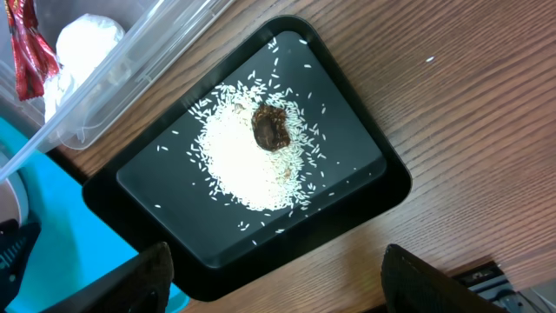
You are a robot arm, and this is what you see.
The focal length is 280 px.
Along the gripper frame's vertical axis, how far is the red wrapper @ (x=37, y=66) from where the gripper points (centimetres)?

The gripper should go 4.2 cm up.

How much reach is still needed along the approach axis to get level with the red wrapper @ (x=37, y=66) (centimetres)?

17.2 cm ahead.

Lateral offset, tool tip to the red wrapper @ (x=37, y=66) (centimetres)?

I'd say 20.2 cm to the left.

